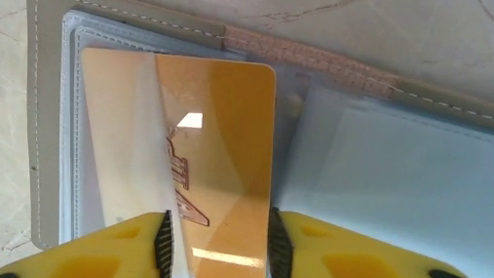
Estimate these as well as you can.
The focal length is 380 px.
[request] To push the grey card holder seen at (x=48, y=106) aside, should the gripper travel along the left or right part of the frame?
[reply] Left.
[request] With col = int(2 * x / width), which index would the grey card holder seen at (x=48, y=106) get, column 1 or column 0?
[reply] Column 0.
